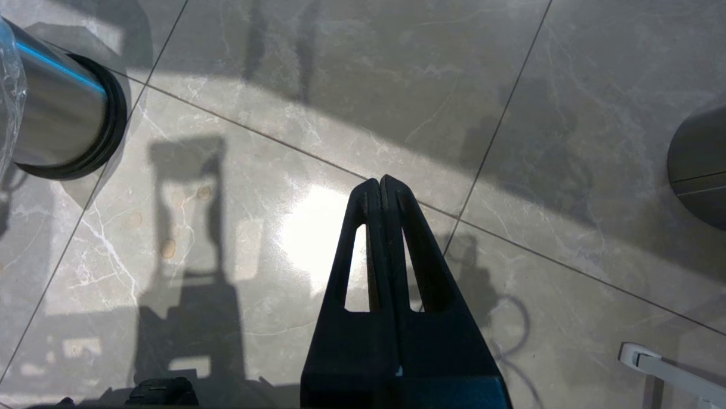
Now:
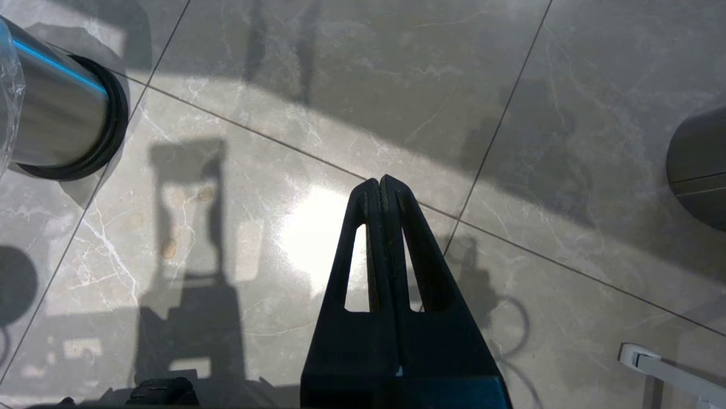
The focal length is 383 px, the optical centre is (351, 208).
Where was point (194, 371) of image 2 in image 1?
[193, 371]
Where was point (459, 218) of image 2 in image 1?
[459, 218]
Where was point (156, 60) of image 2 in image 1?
[155, 58]
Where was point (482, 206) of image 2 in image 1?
[482, 205]
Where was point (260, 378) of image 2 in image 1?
[260, 378]
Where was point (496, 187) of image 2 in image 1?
[496, 186]
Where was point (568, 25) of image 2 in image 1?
[568, 24]
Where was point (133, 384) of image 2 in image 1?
[132, 384]
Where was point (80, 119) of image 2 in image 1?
[78, 118]
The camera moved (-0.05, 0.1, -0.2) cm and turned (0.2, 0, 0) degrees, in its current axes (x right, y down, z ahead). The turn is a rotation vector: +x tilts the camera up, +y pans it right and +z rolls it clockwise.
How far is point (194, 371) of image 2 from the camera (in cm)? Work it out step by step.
In image 1: (193, 371)
Lens distortion: small
With the camera's turn undone = (193, 371) rotated by (-0.2, 0, 0) degrees = (193, 373)
Shift in y = 373 - 371 = 2 px, too small to triangulate
Depth ≈ 63.3 cm
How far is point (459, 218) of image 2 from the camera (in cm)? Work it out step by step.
In image 1: (459, 218)
Lens distortion: small
With the camera's turn undone = (459, 218) rotated by (-0.2, 0, 0) degrees = (459, 219)
Shift in y = 219 - 218 = 1 px, too small to triangulate
Depth ≈ 62.7 cm
